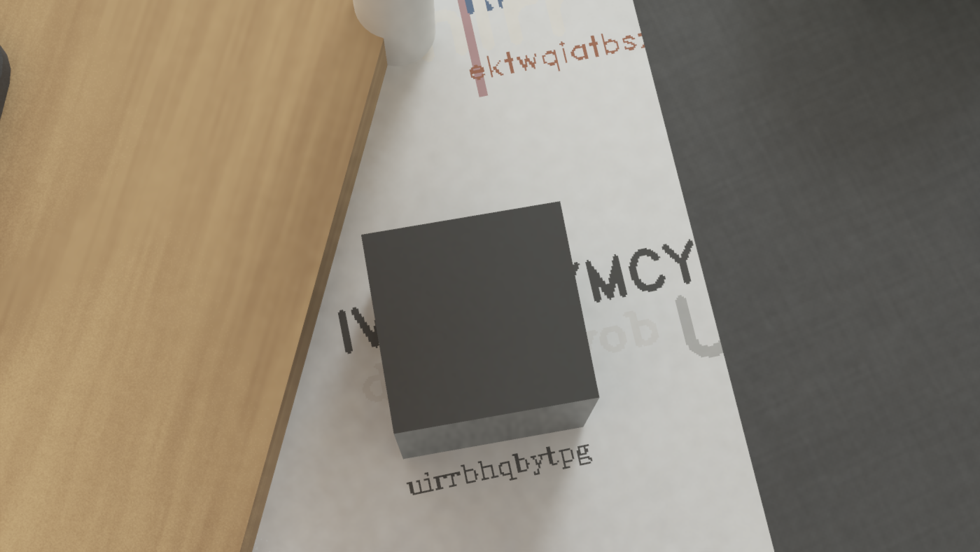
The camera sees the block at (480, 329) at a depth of 25.2cm.
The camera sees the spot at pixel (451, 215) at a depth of 29.5cm.
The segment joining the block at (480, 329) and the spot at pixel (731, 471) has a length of 6.5cm.
